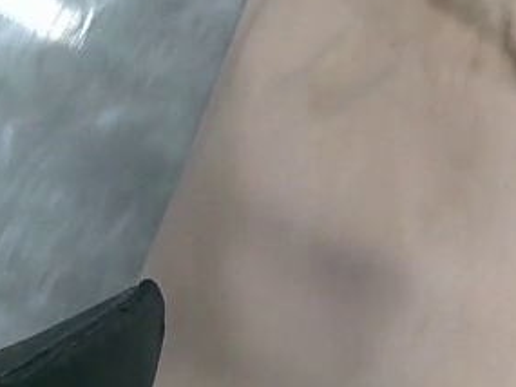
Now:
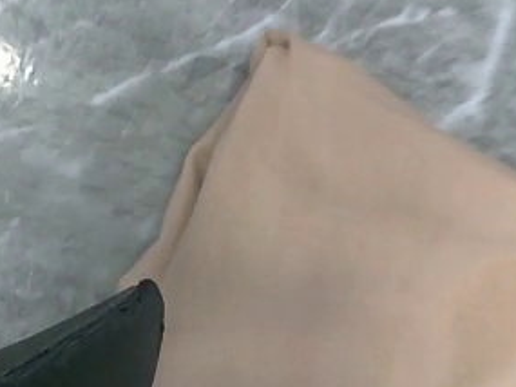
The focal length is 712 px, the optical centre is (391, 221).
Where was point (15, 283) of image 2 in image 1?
[125, 277]
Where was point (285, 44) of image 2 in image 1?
moved
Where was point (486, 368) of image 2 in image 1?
out of view
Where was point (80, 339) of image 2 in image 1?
on the gripper
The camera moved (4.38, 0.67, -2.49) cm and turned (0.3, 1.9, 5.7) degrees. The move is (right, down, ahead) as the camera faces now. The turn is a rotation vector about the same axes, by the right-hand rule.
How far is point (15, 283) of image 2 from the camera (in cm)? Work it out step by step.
Match in image 1: (125, 277)
Lens distortion: small
Corrected for the turn = (125, 277) rotated by (-0.3, -1.9, -5.7) degrees = (105, 309)
Shift in x = 105 − 15 = 90 px
Pixels from centre = 105 − 391 = -286 px
Depth = (focal length × move right − pixels from centre × move ahead) / shift = (712 × 4.38 − (-286) × (-2.49)) / 90 = (3118.56 − 712.14) / 90 = 2406.42 / 90 = 26.7 cm
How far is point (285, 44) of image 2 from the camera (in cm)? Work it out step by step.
Match in image 1: it moved, so can't triangulate
Estimated depth ≈ 28.9 cm
